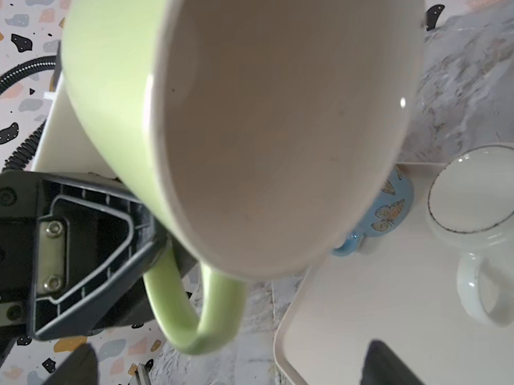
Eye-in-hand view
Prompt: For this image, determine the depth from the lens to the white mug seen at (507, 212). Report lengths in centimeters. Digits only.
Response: 22.6

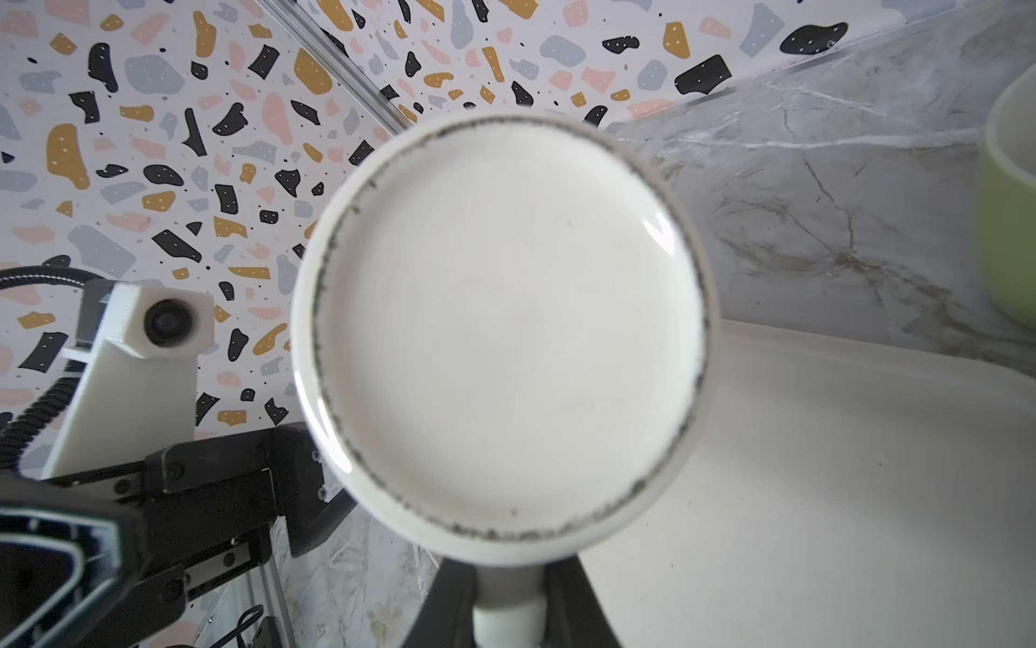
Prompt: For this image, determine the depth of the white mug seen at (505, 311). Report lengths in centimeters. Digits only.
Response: 6.4

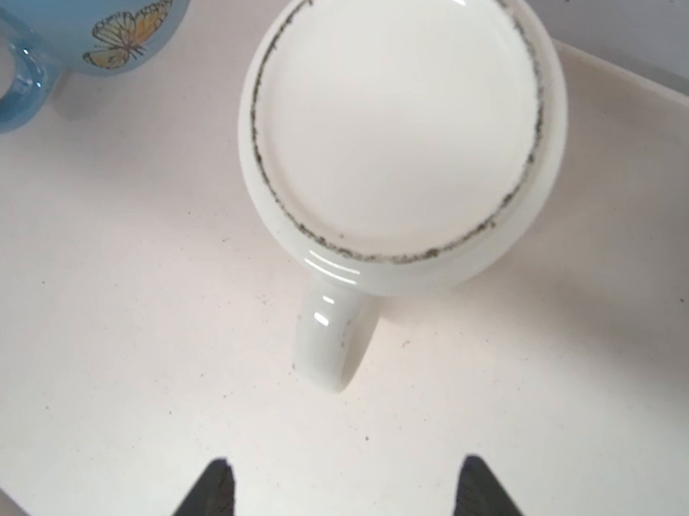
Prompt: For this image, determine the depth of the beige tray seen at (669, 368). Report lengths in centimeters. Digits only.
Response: 16.7

